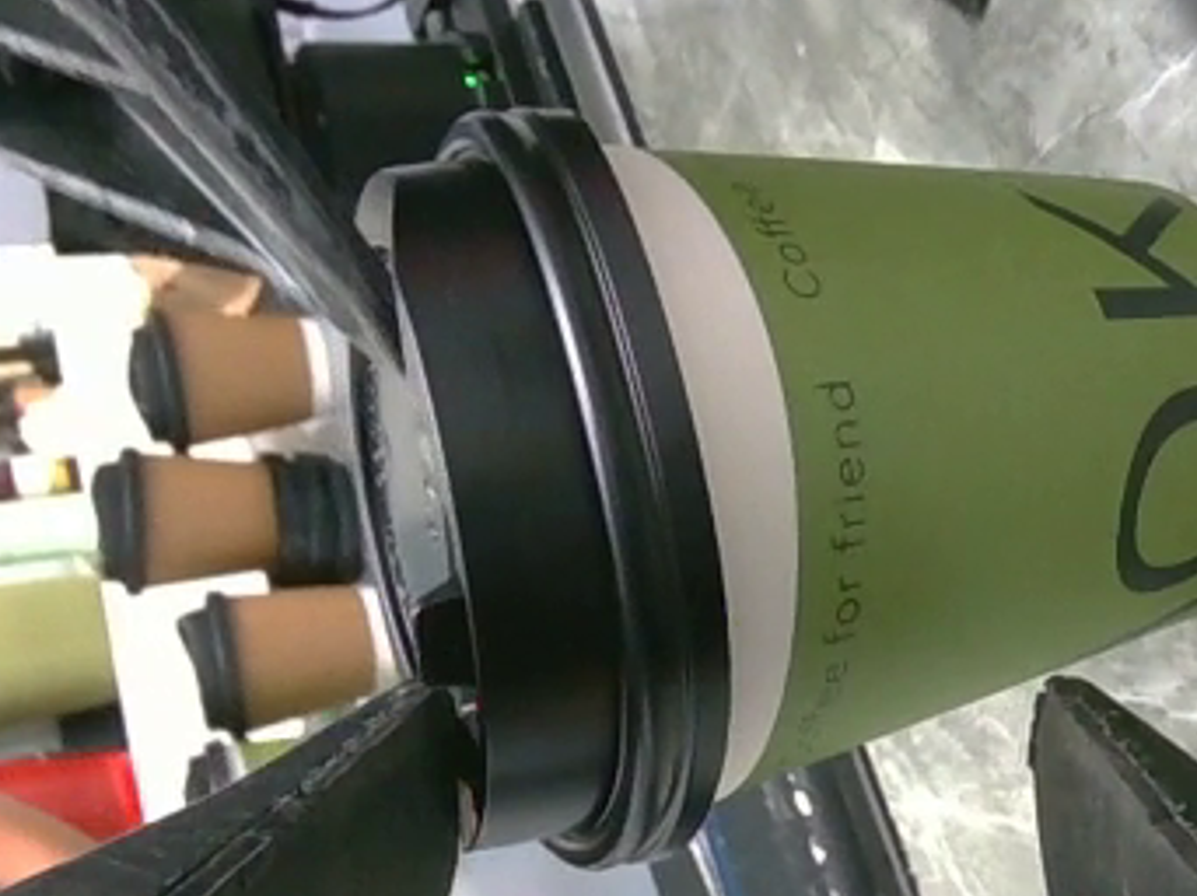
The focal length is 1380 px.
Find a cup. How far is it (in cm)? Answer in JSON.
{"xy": [215, 376], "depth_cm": 80.4}
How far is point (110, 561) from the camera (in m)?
0.769
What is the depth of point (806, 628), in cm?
13.5
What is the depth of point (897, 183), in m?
0.159
